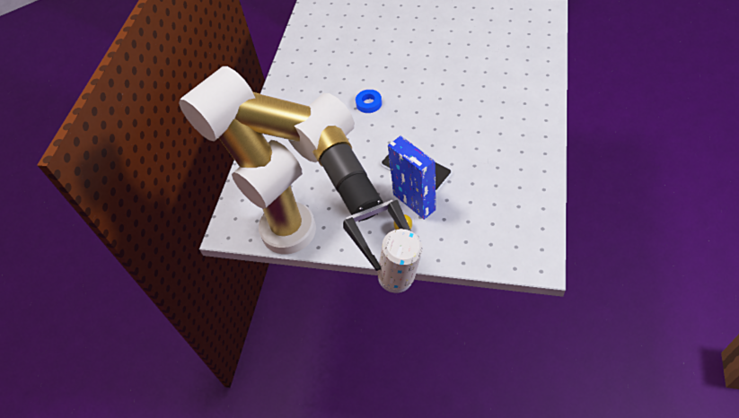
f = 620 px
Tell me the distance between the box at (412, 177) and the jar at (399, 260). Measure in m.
0.31 m or so.
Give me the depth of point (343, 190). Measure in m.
Approximately 1.07 m.
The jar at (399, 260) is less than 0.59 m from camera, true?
No.
